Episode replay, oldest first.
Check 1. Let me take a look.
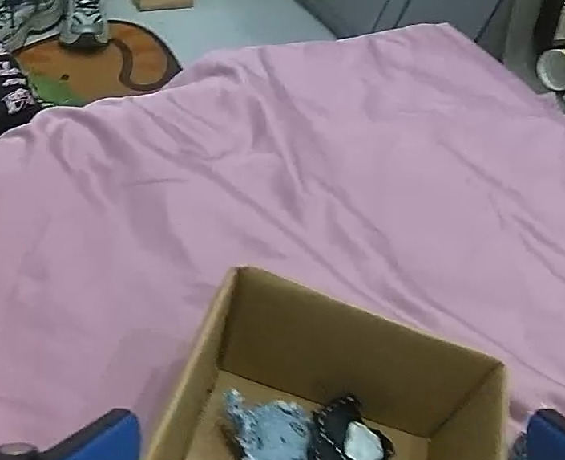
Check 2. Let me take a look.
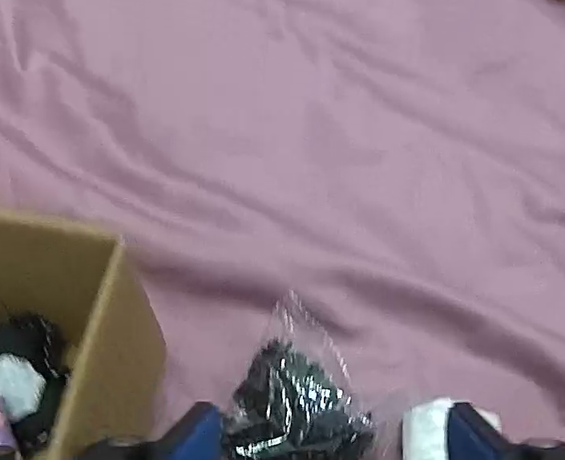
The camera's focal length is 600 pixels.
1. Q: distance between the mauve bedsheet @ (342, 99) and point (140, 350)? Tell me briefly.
It's about 21.2 centimeters.
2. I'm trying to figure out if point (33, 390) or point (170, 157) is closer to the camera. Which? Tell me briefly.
It's point (33, 390).
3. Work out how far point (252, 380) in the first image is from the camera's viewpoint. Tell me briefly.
35.0 centimeters, roughly.
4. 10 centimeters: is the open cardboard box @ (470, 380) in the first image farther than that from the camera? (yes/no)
Yes
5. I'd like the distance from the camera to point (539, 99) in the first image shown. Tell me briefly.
65.1 centimeters.
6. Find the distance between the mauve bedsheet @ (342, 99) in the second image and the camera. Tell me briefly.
The mauve bedsheet @ (342, 99) in the second image sits about 35.8 centimeters away.
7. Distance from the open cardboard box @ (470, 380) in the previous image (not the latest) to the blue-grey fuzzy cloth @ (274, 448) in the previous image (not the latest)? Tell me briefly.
Roughly 11.0 centimeters in a straight line.
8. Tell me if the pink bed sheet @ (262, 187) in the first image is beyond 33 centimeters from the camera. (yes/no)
Yes
